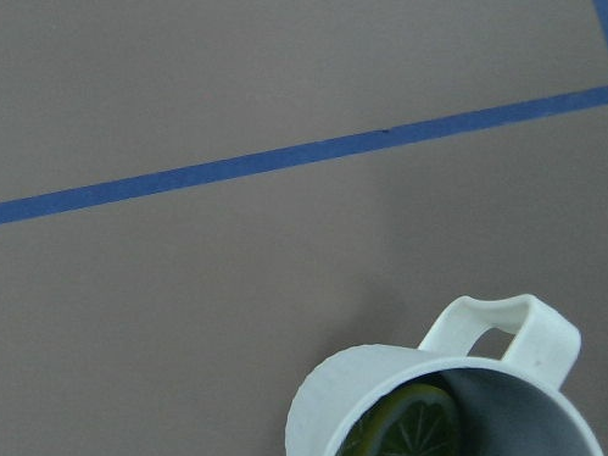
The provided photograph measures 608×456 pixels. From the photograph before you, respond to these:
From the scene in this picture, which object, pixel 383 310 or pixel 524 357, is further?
pixel 383 310

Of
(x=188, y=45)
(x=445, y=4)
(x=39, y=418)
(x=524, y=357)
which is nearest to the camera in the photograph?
(x=524, y=357)

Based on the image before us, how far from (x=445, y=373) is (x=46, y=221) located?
7.29 inches

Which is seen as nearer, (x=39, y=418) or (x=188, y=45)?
(x=39, y=418)

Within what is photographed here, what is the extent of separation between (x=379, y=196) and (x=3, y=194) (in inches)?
7.00

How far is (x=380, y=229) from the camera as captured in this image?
0.276 m

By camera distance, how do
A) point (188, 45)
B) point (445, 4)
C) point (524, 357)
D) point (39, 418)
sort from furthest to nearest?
1. point (445, 4)
2. point (188, 45)
3. point (39, 418)
4. point (524, 357)

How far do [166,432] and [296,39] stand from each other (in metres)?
0.197

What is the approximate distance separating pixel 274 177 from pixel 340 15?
3.65 inches

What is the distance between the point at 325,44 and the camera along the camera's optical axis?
0.287 m

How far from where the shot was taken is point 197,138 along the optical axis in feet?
0.890

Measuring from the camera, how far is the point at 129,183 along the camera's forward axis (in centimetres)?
26.4

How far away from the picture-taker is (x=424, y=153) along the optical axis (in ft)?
0.934

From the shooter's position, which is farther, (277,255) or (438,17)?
(438,17)

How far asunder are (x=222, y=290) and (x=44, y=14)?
162 millimetres

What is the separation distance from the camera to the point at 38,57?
26.7cm

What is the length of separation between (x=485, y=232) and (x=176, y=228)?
0.492ft

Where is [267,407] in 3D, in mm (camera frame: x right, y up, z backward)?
(-17, -81, -258)

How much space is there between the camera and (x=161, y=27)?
0.909 feet

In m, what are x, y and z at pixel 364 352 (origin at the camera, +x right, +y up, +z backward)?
(0.024, -0.050, -0.231)

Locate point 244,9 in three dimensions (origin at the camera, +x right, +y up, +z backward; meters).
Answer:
(-0.030, 0.111, -0.284)

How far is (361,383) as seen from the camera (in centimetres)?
18.9

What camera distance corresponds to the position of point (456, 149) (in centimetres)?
28.7
